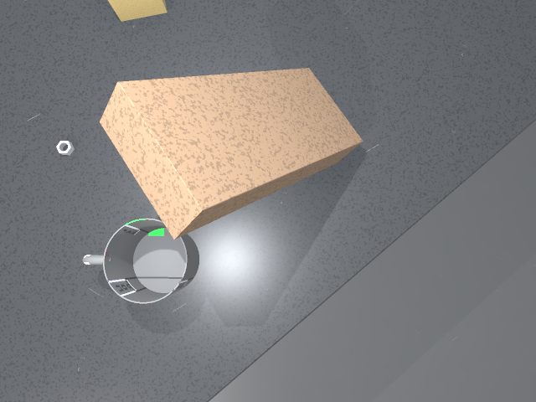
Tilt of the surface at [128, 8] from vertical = 0°
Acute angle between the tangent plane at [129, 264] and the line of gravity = 4°
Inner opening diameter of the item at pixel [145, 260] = 8.0 cm
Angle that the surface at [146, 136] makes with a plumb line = 45°
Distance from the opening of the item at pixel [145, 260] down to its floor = 7.3 cm
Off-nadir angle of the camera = 9°
